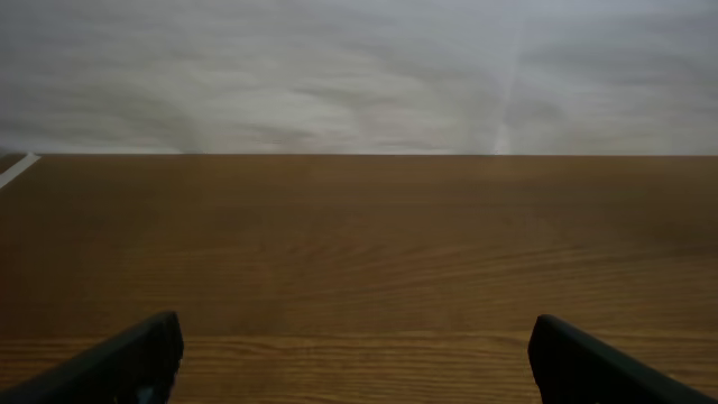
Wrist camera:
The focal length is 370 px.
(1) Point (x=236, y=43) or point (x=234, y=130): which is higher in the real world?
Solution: point (x=236, y=43)
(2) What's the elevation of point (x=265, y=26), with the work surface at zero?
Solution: about 20.2 centimetres
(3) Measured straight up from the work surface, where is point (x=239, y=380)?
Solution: about 0.0 centimetres
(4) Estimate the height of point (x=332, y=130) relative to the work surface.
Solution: about 4.1 centimetres
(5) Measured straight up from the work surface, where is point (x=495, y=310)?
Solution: about 0.0 centimetres
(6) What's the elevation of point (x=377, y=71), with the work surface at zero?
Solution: about 13.9 centimetres
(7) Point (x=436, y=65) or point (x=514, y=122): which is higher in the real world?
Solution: point (x=436, y=65)
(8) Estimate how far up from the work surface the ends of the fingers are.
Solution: about 17.4 centimetres
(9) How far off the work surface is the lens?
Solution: about 25.5 centimetres
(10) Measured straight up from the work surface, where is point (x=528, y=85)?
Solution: about 12.0 centimetres
